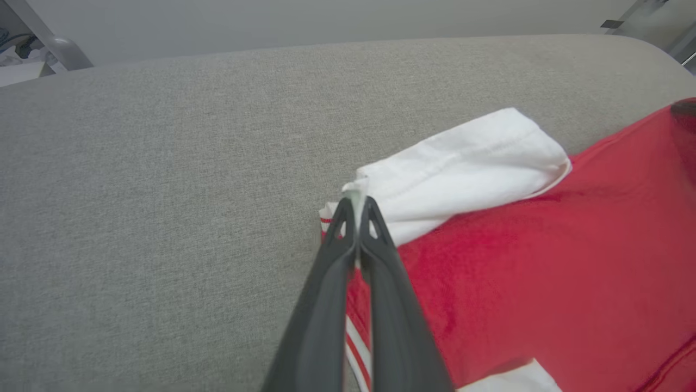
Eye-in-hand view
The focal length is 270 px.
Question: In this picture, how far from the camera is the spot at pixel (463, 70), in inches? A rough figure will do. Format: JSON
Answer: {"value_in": 12}

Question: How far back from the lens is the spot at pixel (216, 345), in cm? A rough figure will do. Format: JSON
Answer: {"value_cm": 16}

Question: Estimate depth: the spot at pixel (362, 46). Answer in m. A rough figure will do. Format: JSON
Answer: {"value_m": 0.32}

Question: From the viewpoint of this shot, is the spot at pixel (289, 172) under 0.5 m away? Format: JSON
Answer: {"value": true}

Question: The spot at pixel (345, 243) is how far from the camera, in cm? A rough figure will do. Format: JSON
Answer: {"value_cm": 8}

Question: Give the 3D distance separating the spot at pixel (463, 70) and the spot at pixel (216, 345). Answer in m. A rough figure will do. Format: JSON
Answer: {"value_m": 0.35}

